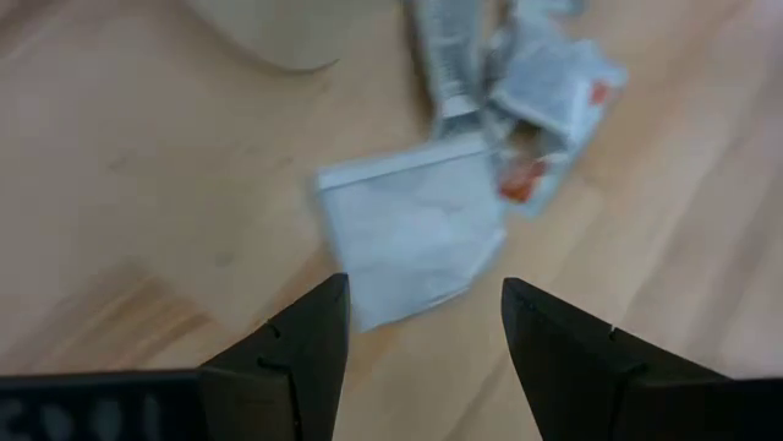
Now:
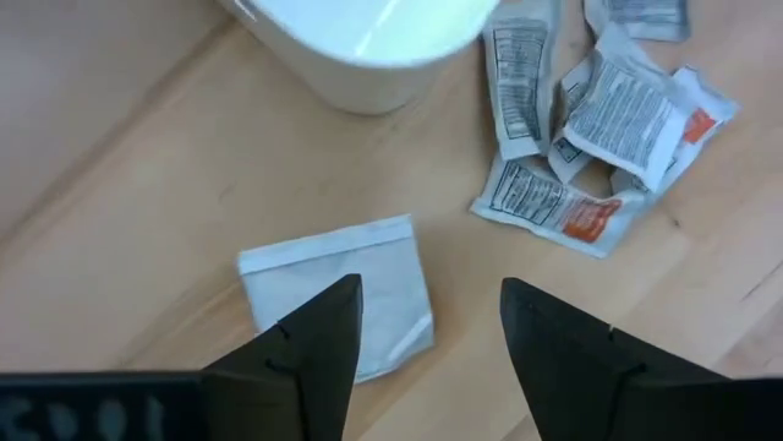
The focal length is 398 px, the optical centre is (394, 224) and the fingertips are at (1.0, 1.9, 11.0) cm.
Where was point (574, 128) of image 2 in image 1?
[505, 87]
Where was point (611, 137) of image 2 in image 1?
[536, 97]
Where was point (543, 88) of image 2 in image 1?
[471, 49]
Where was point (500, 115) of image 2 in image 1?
[436, 72]
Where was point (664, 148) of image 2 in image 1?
[578, 109]
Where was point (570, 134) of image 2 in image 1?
[502, 93]
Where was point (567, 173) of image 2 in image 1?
[500, 131]
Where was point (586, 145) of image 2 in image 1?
[516, 104]
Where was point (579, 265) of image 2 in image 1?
[518, 223]
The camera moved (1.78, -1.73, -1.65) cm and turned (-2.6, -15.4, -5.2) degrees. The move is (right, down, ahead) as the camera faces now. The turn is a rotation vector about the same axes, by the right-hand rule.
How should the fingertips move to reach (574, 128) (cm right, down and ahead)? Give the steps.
In image 1: (505, 87)
Lens distortion: small
Corrected for the turn = (505, 87) rotated by (2.6, 15.4, 5.2) degrees = (652, 65)
Shift in x = 652 − 574 = 78 px
Pixels from centre = 652 − 394 = 258 px
Depth = (focal length × move right − pixels from centre × move ahead) / shift = (398 × 1.78 − 258 × (-1.65)) / 78 = (708.44 − (-425.7)) / 78 = 1134.14 / 78 = 14.5 cm
Right of the camera = (x − centre x) × depth / focal length = (574 − 394) × 14.5 / 398 = 6.6 cm
Down from the camera = (y − centre y) × depth / focal length = (128 − 224) × 14.5 / 398 = -3.5 cm
Offset = (right, down, depth) − fingertips = (6.6, -3.5, 14.5) − (1.0, 1.9, 11.0) = (5.6, -5.4, 3.5) cm
Between the fingers? no
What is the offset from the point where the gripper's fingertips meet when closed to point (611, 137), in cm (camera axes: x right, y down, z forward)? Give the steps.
In image 1: (536, 97)
Lens distortion: small
Corrected for the turn = (536, 97) rotated by (2.6, 15.4, 5.2) degrees = (692, 76)
Shift in x = 692 − 611 = 81 px
Pixels from centre = 692 − 394 = 298 px
Depth = (focal length × move right − pixels from centre × move ahead) / shift = (398 × 1.78 − 298 × (-1.65)) / 81 = (708.44 − (-491.7)) / 81 = 1200.14 / 81 = 14.8 cm
Right of the camera = (x − centre x) × depth / focal length = (611 − 394) × 14.8 / 398 = 8.1 cm
Down from the camera = (y − centre y) × depth / focal length = (137 − 224) × 14.8 / 398 = -3.2 cm
Offset = (right, down, depth) − fingertips = (8.1, -3.2, 14.8) − (1.0, 1.9, 11.0) = (7.1, -5.1, 3.8) cm
Between the fingers? no
